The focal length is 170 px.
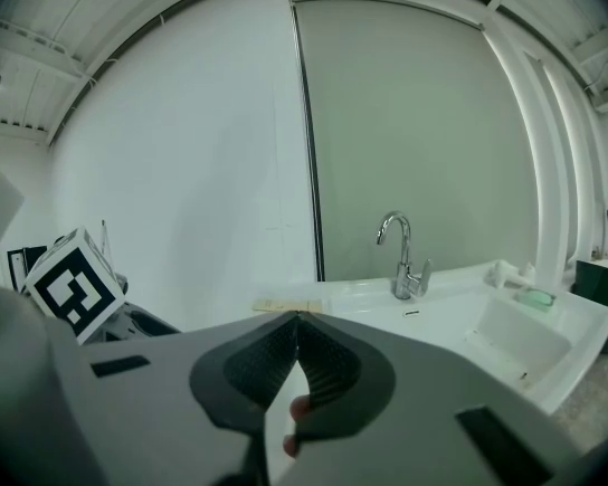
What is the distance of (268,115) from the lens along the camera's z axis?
0.477m

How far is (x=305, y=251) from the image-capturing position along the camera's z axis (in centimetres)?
53.7

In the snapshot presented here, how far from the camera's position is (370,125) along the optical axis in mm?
608

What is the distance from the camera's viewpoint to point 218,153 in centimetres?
51.6

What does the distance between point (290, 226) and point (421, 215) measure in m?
0.583

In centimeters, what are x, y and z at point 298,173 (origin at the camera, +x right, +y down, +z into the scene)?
(-1.6, -21.6, 50.0)

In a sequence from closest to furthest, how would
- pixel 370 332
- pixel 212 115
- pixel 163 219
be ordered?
pixel 370 332, pixel 212 115, pixel 163 219

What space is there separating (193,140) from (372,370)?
0.784m

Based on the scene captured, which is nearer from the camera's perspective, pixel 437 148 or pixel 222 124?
pixel 222 124

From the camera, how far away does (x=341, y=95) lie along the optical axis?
59.3cm

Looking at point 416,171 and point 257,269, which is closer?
point 257,269

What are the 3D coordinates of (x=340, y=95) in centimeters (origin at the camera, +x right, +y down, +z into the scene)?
(16.5, -65.9, 59.3)

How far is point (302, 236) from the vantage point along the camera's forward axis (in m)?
0.530

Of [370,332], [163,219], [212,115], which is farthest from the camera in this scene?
[163,219]

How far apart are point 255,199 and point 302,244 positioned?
0.212m

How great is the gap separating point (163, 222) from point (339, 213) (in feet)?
2.454

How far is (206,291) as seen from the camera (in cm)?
60.8

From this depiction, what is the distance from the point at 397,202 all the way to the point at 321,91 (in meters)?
0.613

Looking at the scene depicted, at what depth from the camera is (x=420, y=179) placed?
62.6 centimetres

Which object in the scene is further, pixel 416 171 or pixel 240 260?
pixel 416 171

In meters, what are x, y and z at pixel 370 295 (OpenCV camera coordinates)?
(0.203, 0.163, 0.491)

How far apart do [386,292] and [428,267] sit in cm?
16.7

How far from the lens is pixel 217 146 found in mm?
512
